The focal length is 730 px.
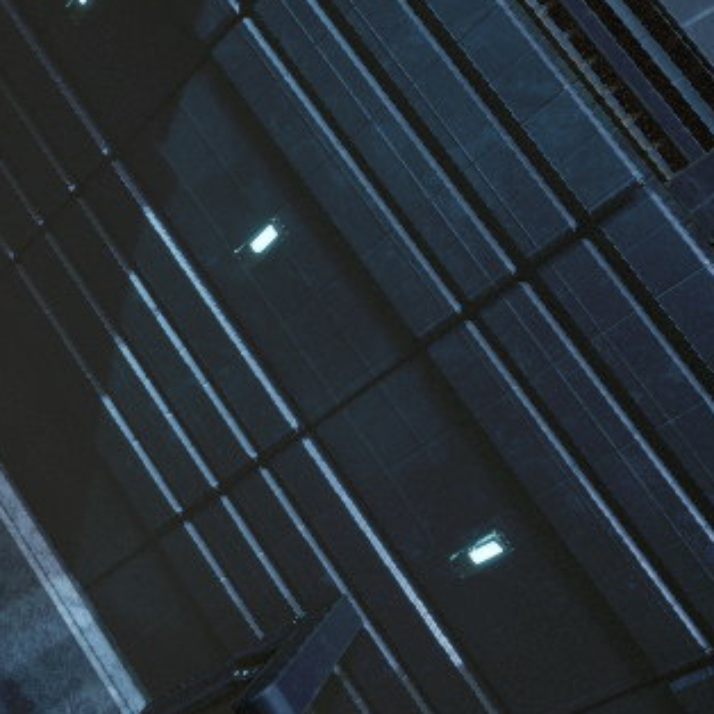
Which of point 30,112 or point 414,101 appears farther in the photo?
point 30,112

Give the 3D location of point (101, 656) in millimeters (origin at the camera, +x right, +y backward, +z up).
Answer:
(-4974, -12952, -5832)

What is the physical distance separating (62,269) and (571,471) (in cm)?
940

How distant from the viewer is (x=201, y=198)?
12633mm

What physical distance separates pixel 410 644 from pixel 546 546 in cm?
269

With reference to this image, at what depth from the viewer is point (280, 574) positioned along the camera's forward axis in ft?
41.0

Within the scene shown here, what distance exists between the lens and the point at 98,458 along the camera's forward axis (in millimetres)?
13369

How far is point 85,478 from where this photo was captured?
13470 mm

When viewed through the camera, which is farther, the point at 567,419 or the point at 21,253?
the point at 21,253

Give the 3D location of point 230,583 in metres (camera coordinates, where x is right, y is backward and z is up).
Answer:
(-2.33, -12.67, -4.15)

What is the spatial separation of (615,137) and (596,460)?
450 centimetres

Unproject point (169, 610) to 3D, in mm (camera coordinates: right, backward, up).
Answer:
(-3624, -13135, -4900)

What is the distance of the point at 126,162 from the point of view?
13183mm

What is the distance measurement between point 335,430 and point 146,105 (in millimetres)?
6529

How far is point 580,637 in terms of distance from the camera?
1142cm

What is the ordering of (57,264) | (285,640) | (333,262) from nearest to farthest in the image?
(285,640) → (333,262) → (57,264)

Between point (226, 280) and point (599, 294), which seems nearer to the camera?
point (599, 294)

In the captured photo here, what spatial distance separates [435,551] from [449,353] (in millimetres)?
3201

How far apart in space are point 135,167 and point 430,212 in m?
5.33

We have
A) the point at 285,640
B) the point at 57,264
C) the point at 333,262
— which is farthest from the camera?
the point at 57,264

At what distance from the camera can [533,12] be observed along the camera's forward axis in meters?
11.6

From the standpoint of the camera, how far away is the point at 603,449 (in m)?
11.1

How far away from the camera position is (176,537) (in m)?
12.8
